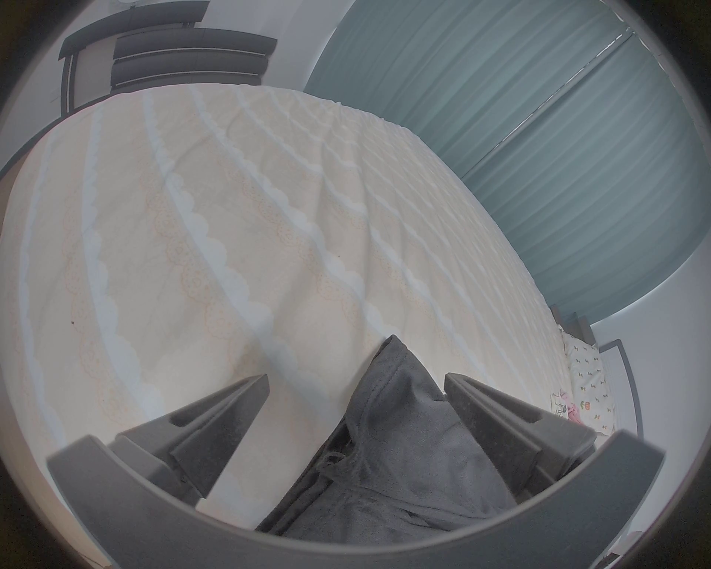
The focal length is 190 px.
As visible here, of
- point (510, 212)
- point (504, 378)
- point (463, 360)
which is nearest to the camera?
point (463, 360)

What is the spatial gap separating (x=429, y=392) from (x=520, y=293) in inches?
24.24

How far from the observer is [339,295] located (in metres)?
0.15

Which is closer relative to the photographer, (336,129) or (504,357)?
(504,357)

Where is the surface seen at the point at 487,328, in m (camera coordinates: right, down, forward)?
(0.208, 0.068, 0.261)

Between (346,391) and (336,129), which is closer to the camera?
(346,391)

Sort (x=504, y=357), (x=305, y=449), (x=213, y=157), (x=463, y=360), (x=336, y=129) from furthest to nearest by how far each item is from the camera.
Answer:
(x=336, y=129) > (x=504, y=357) > (x=463, y=360) > (x=213, y=157) > (x=305, y=449)

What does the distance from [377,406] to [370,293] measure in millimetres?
89

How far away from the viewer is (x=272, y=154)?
0.630ft

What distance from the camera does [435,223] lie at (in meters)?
0.33

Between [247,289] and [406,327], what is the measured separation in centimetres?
13.5

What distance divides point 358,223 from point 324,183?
0.07 m

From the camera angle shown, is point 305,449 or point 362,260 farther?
point 362,260

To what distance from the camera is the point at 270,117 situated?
9.16 inches

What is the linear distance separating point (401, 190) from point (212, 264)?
0.32 m

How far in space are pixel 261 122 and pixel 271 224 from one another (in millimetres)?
220

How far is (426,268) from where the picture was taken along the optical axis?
23.5 centimetres

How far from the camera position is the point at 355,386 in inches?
4.77

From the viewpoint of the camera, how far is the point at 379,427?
10.5 cm

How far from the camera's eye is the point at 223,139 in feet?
0.54

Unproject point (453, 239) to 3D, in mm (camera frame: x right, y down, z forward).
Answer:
(190, -88, 340)

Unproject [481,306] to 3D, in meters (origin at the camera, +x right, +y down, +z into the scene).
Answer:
(0.207, 0.035, 0.279)

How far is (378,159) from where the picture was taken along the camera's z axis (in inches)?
13.58
